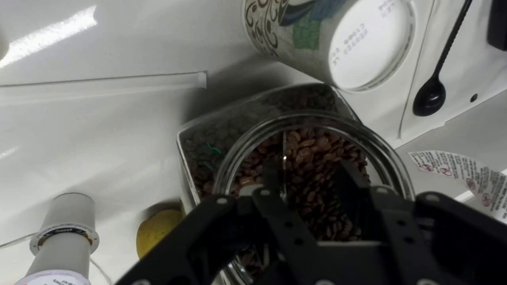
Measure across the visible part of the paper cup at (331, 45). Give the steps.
True span ≈ 12.2 cm
Edge pixels: (253, 45), (409, 45)
Span in the image = 409 - 253 = 156 px
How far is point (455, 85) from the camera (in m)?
0.387
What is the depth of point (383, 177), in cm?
18.7
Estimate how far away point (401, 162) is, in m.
0.178
